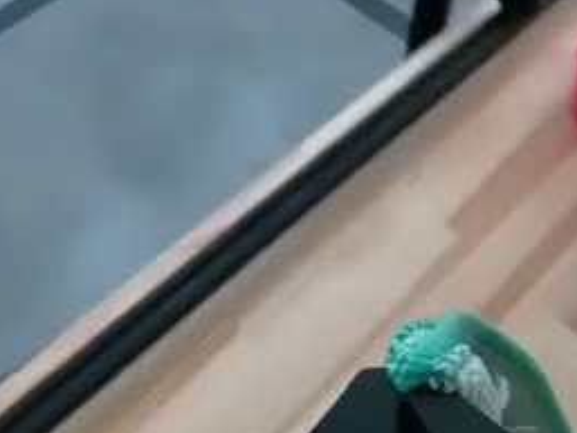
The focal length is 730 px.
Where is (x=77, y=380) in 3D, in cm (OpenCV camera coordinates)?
(-12.0, 9.4, 41.8)

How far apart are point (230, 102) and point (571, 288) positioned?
133.2 centimetres

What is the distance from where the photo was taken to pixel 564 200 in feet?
1.576

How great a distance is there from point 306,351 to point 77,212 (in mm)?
1218

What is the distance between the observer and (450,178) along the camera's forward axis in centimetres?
49.5

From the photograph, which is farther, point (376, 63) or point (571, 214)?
point (376, 63)

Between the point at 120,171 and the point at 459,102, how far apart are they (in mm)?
1184

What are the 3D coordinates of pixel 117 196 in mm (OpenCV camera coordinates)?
(-357, -39, 1576)

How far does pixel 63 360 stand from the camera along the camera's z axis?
1.376ft

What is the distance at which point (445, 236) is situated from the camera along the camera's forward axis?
0.470 metres

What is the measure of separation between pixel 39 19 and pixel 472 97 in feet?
5.193

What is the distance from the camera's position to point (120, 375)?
42.6 cm

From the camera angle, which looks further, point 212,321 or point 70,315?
point 70,315

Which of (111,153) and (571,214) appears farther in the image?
(111,153)

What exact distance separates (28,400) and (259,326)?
0.136 metres

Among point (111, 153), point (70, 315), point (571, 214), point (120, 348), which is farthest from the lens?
point (111, 153)

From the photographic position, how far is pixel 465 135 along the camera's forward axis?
514mm

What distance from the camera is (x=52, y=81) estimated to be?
1758mm

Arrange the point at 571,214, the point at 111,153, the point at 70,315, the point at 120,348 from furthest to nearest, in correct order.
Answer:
the point at 111,153 → the point at 70,315 → the point at 571,214 → the point at 120,348

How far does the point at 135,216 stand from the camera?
1547 mm

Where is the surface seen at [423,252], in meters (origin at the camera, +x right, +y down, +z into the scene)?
(0.087, 0.024, 0.464)

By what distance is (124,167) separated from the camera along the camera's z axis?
1616 mm

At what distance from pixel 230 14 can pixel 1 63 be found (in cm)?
55.3
